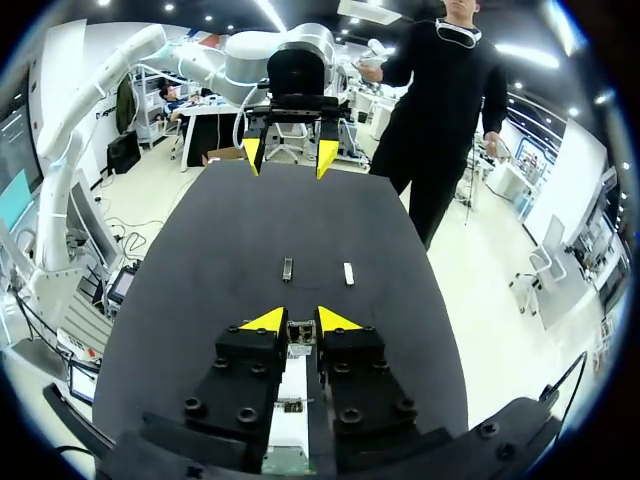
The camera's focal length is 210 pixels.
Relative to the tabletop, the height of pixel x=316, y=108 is 290 mm.
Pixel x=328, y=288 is 0 mm above the tabletop.
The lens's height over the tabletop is 339 mm.
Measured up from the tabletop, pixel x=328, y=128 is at 275 mm.
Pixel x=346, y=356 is 257 mm above the tabletop.
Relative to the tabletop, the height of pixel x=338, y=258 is 0 mm.
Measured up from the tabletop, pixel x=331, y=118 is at 283 mm.
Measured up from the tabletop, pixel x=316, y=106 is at 294 mm.
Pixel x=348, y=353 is 258 mm above the tabletop.
